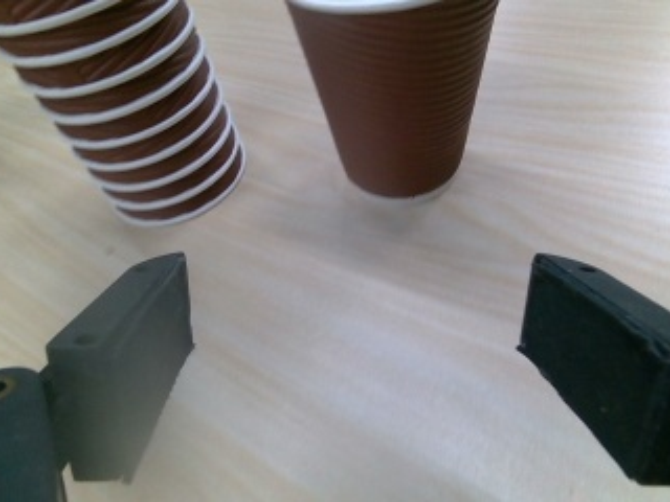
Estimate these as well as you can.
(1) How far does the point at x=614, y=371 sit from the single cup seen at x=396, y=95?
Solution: ~5.4 inches
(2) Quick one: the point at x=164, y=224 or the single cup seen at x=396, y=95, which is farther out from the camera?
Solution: The point at x=164, y=224
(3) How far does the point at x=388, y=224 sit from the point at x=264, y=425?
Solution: ~4.5 inches
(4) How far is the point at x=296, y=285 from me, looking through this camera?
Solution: ~8.6 inches
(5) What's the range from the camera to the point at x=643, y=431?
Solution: ~2.8 inches
